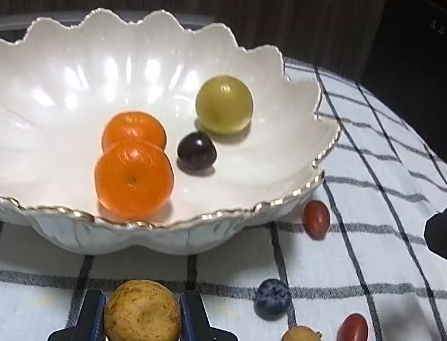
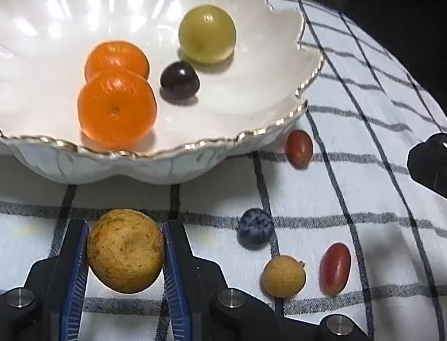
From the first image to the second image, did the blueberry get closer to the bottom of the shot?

No

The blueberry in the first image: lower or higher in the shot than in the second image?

Lower

